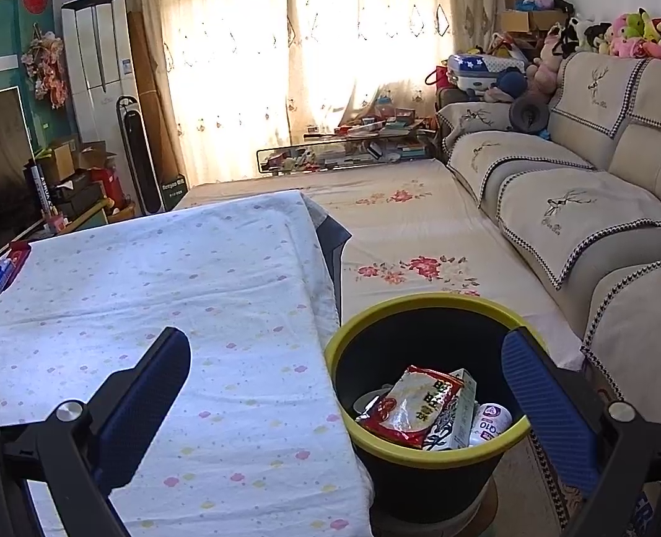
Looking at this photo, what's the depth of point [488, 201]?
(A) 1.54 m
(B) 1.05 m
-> (A)
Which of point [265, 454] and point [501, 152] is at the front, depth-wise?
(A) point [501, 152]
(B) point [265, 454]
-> (B)
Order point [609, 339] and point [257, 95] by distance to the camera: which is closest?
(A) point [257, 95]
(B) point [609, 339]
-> (B)
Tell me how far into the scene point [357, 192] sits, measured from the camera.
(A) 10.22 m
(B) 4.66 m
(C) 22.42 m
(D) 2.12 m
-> (D)
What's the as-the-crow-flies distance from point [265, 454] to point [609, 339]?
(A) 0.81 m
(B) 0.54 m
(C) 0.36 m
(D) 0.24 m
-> (A)
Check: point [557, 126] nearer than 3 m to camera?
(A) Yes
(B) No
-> (A)
